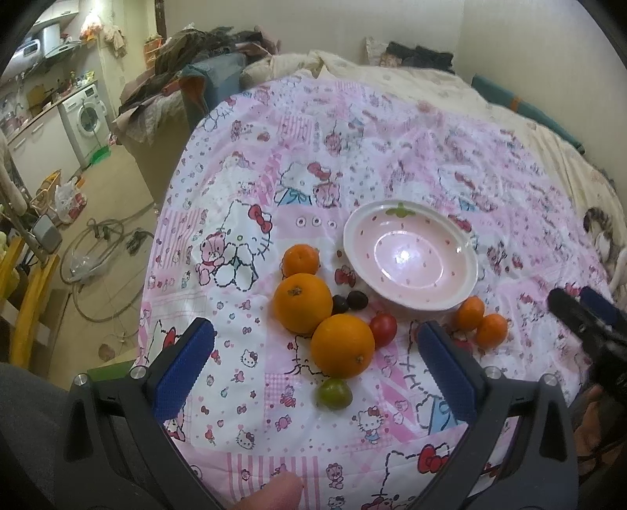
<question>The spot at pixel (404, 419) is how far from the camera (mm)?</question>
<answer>181 mm.</answer>
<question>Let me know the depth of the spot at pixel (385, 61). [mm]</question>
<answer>1134 mm.</answer>
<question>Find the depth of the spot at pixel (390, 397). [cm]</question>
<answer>20.1 cm.</answer>
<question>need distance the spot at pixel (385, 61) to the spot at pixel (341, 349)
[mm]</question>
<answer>1657 mm.</answer>
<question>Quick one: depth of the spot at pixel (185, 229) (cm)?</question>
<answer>34.0 cm.</answer>
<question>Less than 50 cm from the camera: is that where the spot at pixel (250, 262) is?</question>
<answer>Yes.</answer>
